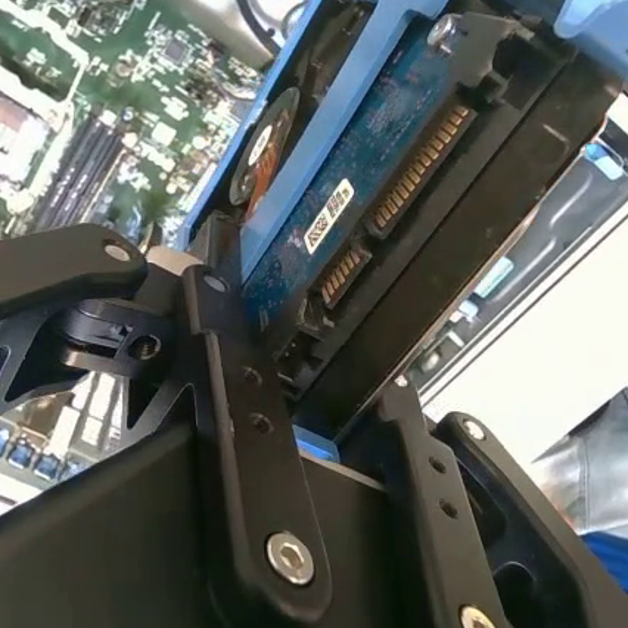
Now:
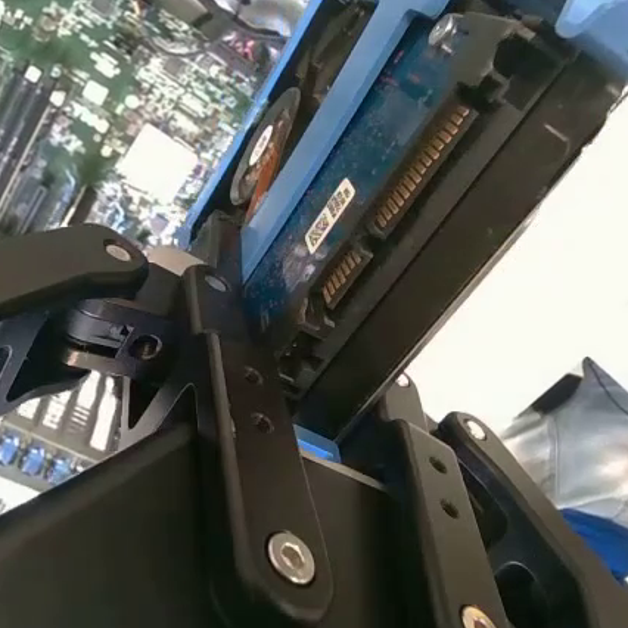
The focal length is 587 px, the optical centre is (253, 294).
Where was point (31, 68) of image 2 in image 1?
[106, 111]
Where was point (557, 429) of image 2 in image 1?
[587, 451]
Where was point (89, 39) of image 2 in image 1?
[160, 84]
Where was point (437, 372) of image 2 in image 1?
[475, 395]
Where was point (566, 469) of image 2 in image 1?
[596, 492]
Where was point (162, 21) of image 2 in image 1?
[232, 68]
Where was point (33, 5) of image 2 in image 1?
[109, 53]
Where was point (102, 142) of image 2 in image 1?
[167, 179]
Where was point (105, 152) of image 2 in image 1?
[170, 189]
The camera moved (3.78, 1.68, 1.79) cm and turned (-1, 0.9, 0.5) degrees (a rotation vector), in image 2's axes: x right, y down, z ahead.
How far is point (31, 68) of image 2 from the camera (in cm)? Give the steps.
Match in image 1: (106, 111)
Lens distortion: small
Corrected for the turn = (106, 111) rotated by (1, -0.9, -0.5) degrees = (94, 100)
Shift in x = 94 - 31 = 63 px
Pixels from centre = 94 - 253 = -159 px
Depth = (focal length · move right - pixels from centre · move ahead) / shift = (587 · 3.78 - (-159) · 1.79) / 63 = (2218.86 - (-284.61)) / 63 = 2503.47 / 63 = 39.7 cm
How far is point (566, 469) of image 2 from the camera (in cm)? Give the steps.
Match in image 1: (596, 492)
Lens distortion: small
Corrected for the turn = (596, 492) rotated by (1, -0.9, -0.5) degrees = (584, 476)
Shift in x = 584 - 566 = 18 px
Pixels from centre = 584 - 253 = 331 px
Depth = (focal length · move right - pixels from centre · move ahead) / shift = (587 · 3.78 - 331 · 1.79) / 18 = (2218.86 - 592.49) / 18 = 1626.37 / 18 = 90.4 cm
